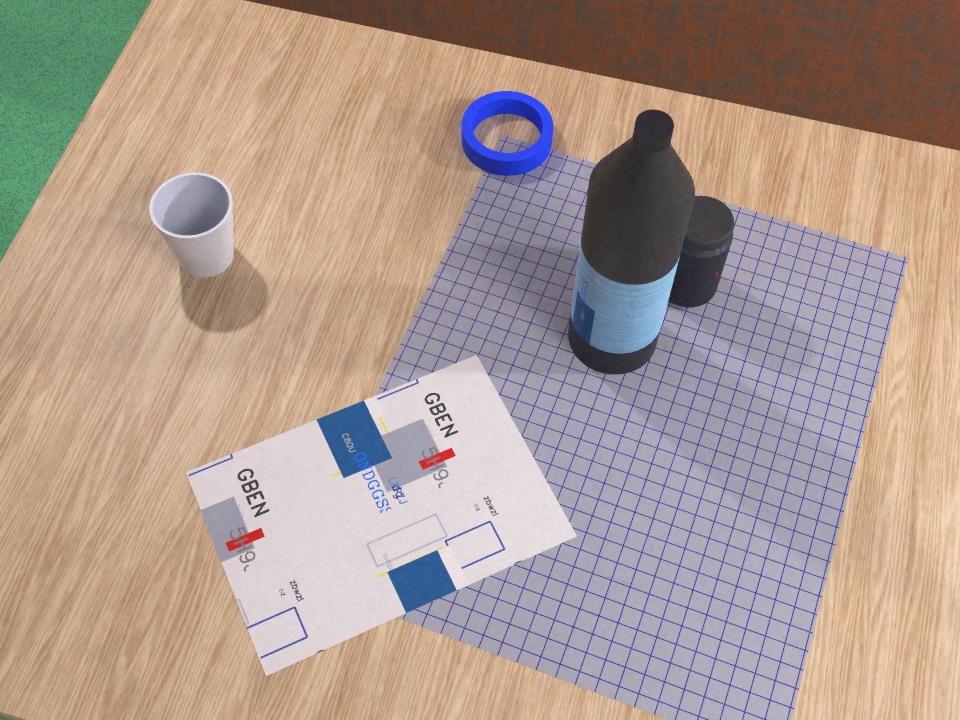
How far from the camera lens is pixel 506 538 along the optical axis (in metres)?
1.115

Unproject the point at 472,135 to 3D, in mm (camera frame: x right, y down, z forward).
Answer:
(-8, -239, 1324)

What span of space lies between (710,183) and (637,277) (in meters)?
0.311

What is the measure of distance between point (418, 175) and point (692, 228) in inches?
12.70

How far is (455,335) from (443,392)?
0.065 meters

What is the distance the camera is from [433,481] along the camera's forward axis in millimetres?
1143

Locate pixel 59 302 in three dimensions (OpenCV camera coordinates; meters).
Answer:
(-0.419, -0.057, 1.238)

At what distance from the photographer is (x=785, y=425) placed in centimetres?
117.8

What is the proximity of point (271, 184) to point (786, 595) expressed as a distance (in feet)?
2.192

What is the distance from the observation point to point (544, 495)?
1137 mm

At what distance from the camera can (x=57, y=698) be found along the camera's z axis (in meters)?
1.038

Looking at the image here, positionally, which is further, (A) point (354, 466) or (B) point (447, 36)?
(B) point (447, 36)

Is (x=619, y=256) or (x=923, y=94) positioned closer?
(x=619, y=256)

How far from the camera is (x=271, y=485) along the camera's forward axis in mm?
1139

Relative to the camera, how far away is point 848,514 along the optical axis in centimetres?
113.2

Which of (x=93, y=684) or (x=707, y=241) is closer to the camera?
(x=93, y=684)

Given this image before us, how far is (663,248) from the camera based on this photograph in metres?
1.032
